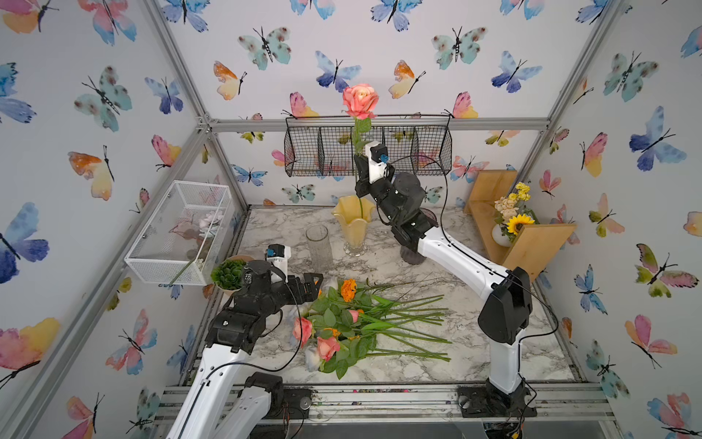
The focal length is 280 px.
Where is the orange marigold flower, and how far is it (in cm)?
(348, 287), 88.0 cm
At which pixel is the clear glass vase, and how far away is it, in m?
(317, 235), 0.955 m
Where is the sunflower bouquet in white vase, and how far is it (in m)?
(510, 219), 0.836 m
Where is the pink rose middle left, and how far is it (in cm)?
(304, 328), 76.8 cm
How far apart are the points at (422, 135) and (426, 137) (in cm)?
1.4
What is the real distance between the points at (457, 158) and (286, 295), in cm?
83.8
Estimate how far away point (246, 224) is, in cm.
118.2
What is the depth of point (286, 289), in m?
0.631
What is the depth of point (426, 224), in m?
0.621
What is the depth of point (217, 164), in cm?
105.9
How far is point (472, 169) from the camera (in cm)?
112.0
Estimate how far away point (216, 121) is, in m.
0.945
